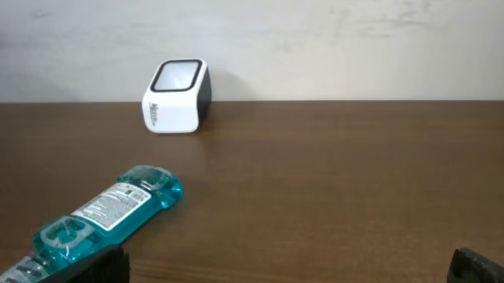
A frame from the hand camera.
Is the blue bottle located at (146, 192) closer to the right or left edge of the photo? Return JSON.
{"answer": "left"}

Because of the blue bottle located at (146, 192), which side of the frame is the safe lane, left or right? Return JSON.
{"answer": "right"}

